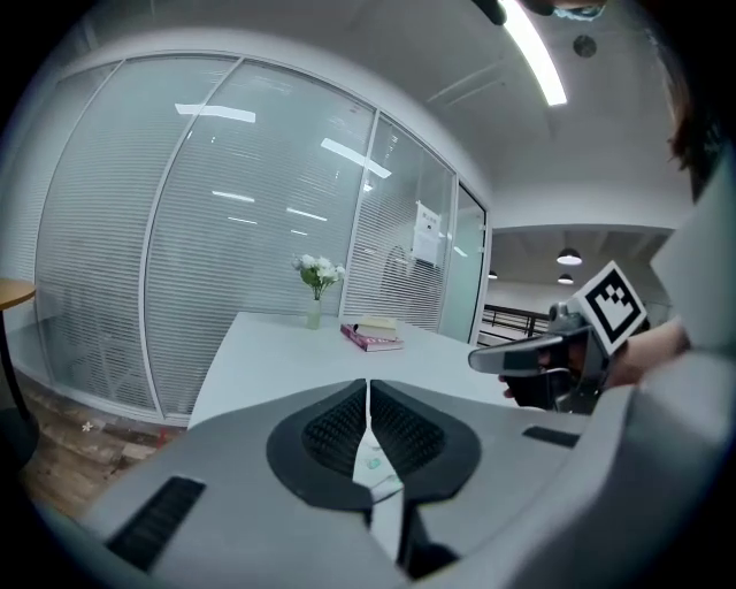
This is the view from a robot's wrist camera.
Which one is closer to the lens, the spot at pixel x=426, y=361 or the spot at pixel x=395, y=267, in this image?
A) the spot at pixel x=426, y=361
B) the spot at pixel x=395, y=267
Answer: A) the spot at pixel x=426, y=361
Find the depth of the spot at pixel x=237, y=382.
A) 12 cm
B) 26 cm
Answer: B) 26 cm
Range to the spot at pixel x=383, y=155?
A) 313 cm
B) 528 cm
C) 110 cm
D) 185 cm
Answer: C) 110 cm
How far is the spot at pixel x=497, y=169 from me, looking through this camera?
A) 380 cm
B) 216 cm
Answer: B) 216 cm
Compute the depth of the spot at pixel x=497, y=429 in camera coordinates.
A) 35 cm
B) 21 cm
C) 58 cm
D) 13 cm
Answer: B) 21 cm
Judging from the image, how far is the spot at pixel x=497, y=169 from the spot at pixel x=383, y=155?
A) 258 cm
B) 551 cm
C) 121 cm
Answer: A) 258 cm
